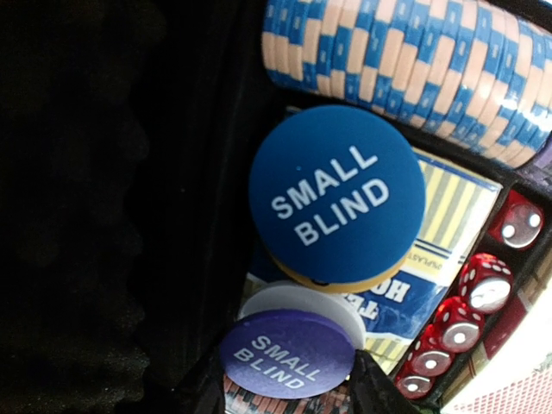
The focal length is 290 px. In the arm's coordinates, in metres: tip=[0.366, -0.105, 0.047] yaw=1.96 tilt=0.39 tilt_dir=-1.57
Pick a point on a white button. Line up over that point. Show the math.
White button: pixel (302, 297)
Where the gripper would land: (286, 366)
Gap right in the image ≈ 0.003 m
Gap up in the image ≈ 0.026 m
Image right, in the arm's axes = (cos(yaw), sin(yaw)) = (cos(1.96), sin(1.96)) = (-0.379, 0.925)
Image up, in the arm's axes = (-sin(yaw), cos(yaw)) = (-0.925, -0.379)
Move = gap right · image right + gap up · image up = 0.003 · (-0.379, 0.925) + 0.026 · (-0.925, -0.379) = (-0.025, -0.007) m
Target = tip + move = (0.366, -0.105) + (-0.025, -0.007) = (0.341, -0.112) m
Length of the move = √((-0.025)² + (-0.007)²) = 0.026 m
Lined up before moving (within 0.02 m)? 0.026 ≥ 0.02, so no
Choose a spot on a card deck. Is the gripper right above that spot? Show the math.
Card deck: pixel (453, 224)
Where the gripper would land: (286, 366)
Gap right in the image ≈ 0.046 m
Gap up in the image ≈ 0.055 m
Image right, in the arm's axes = (cos(yaw), sin(yaw)) = (cos(1.96), sin(1.96)) = (-0.379, 0.925)
Image up, in the arm's axes = (-sin(yaw), cos(yaw)) = (-0.925, -0.379)
Move = gap right · image right + gap up · image up = 0.046 · (-0.379, 0.925) + 0.055 · (-0.925, -0.379) = (-0.068, 0.022) m
Target = tip + move = (0.366, -0.105) + (-0.068, 0.022) = (0.298, -0.083) m
Length of the move = √((-0.068)² + 0.022²) = 0.071 m
Lined up (within 0.02 m)? 0.071 ≥ 0.02, so no
